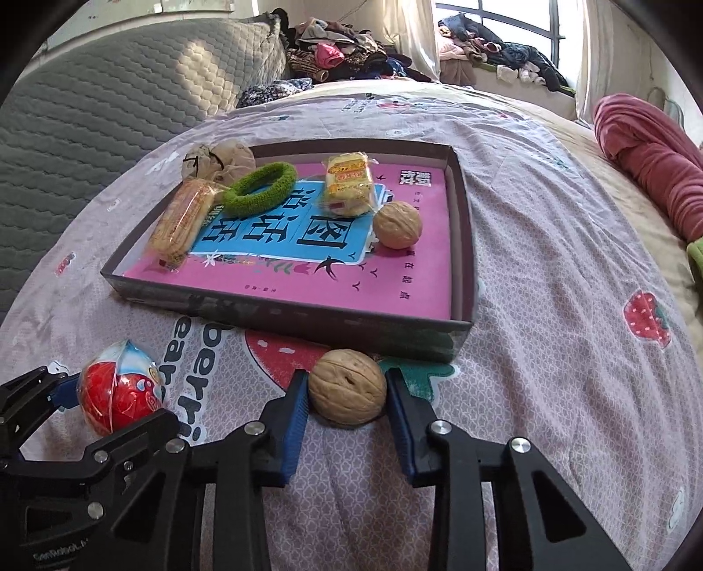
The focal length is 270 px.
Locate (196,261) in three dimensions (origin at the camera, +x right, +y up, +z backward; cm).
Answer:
(-12.9, 3.9, -19.9)

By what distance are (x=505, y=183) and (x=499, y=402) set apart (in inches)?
9.43

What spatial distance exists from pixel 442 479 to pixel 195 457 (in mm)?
74

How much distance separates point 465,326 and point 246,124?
24.13 inches

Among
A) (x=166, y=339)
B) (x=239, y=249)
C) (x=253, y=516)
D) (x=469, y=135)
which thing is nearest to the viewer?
(x=253, y=516)

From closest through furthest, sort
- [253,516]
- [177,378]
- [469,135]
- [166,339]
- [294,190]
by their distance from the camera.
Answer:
1. [253,516]
2. [177,378]
3. [166,339]
4. [294,190]
5. [469,135]

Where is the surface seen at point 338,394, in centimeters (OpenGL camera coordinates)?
(-0.4, -3.5, -10.4)

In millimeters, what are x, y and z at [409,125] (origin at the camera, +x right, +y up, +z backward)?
(94, 281, -341)

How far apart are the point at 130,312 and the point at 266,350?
147 mm

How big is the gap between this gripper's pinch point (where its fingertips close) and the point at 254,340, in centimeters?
6.2

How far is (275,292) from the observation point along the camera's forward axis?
168 mm

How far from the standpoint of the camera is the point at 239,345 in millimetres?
149

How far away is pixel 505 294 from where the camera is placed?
15.0cm

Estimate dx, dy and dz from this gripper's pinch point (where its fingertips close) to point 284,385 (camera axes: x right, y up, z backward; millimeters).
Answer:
(-34, -3, -1)

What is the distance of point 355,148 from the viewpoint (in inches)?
10.40

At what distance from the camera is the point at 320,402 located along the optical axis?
106 millimetres

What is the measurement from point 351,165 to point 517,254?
0.156 metres

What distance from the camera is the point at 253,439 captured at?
7.2 cm

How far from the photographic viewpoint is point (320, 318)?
12.7 cm

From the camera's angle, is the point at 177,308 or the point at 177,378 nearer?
the point at 177,378

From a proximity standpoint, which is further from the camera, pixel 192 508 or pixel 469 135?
pixel 469 135

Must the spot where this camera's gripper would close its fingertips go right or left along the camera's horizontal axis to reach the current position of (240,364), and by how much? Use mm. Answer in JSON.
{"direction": "left", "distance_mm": 62}

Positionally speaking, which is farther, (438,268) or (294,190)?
(294,190)

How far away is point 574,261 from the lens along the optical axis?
0.521 feet

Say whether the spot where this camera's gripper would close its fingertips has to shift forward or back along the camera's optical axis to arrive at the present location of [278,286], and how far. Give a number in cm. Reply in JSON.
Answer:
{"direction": "forward", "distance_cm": 4.2}

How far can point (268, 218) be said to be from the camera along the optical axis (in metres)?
0.221

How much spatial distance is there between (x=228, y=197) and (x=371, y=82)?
4.078ft
